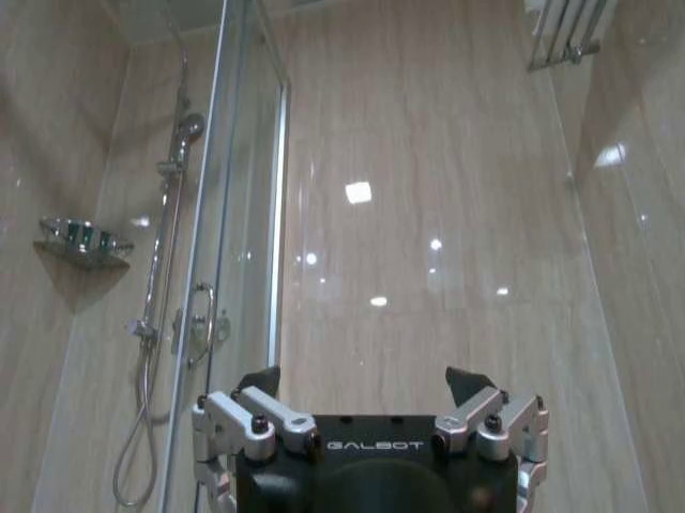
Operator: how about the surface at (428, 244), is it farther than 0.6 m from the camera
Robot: Yes.
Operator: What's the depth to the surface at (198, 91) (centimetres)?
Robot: The range from the camera to the surface at (198, 91) is 165.7 cm.
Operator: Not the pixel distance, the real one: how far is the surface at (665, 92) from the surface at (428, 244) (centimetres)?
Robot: The surface at (665, 92) and the surface at (428, 244) are 69.6 cm apart.
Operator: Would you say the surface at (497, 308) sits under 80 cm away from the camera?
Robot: No.
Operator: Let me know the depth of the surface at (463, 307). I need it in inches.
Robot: The surface at (463, 307) lies at roughly 47.4 in from the camera.
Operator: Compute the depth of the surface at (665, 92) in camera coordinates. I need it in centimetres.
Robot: From the viewpoint of this photo, the surface at (665, 92) is 83.6 cm away.
